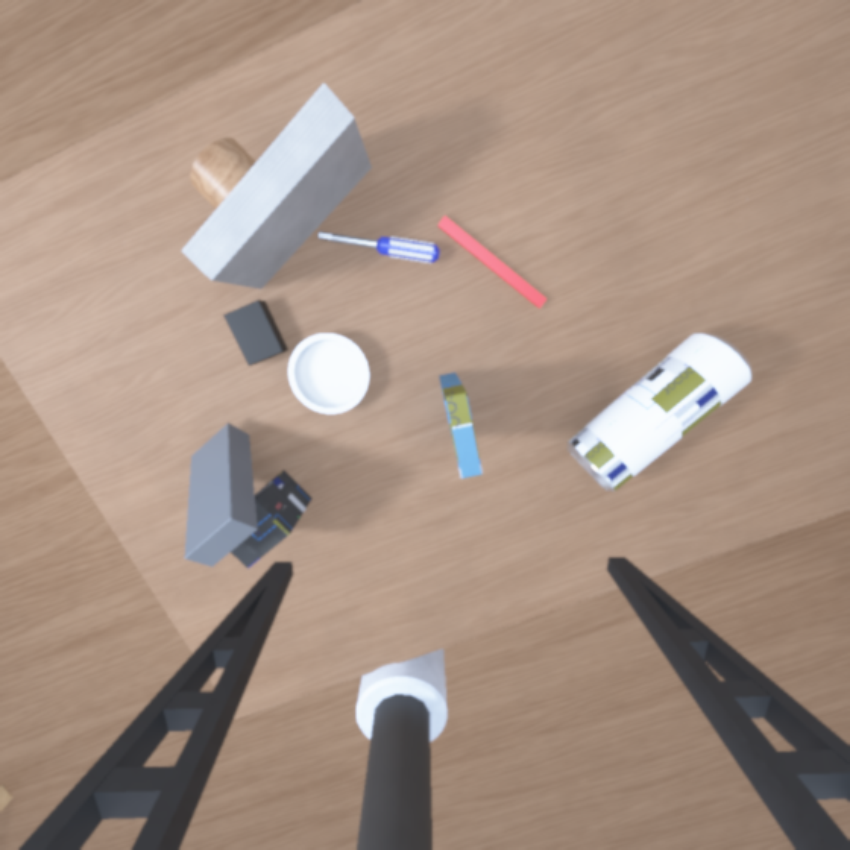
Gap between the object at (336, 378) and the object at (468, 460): 6 centimetres
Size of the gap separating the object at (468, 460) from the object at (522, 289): 8 centimetres
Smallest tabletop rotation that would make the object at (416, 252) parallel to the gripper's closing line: 8 degrees
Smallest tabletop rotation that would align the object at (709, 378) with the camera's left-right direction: 44 degrees
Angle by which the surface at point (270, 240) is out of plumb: 0 degrees
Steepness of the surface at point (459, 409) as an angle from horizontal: 0 degrees
